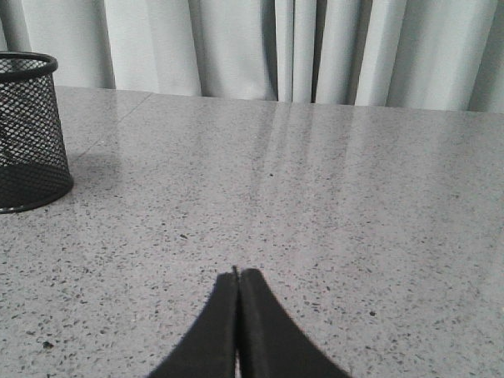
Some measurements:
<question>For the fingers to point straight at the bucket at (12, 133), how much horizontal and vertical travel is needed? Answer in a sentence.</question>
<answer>Move 14.7 cm to the left and 1.2 cm up.</answer>
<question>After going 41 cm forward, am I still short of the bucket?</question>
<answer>Nope.</answer>
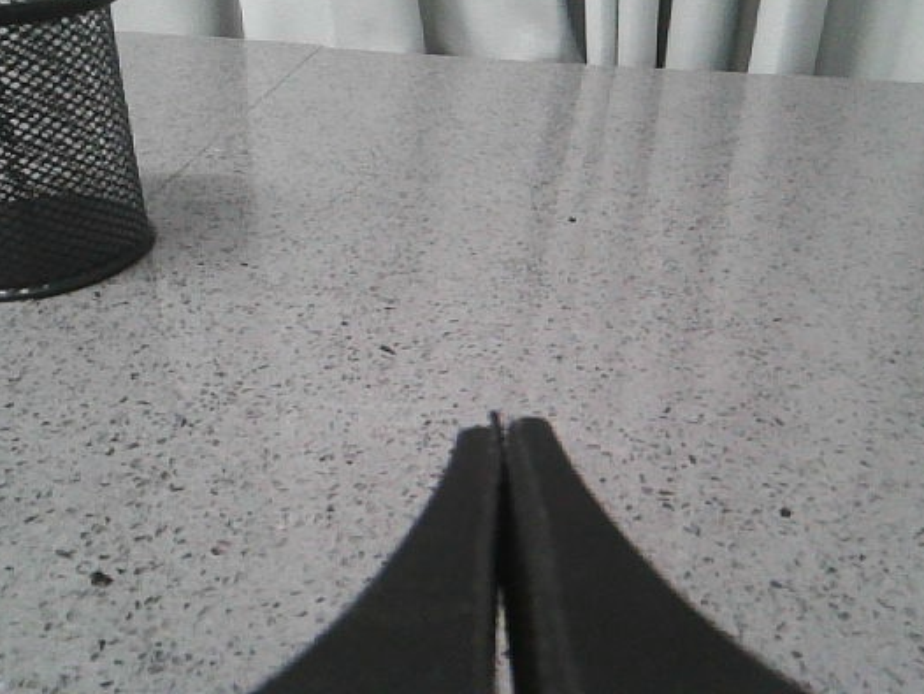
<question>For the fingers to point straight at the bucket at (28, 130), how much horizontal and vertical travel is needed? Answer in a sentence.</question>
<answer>Move 14.7 cm to the left and 1.2 cm up.</answer>
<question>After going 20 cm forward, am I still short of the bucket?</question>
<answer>Nope.</answer>
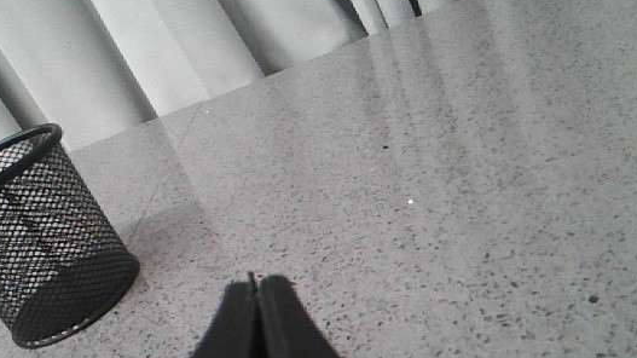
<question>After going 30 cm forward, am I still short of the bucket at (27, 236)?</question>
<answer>Nope.</answer>
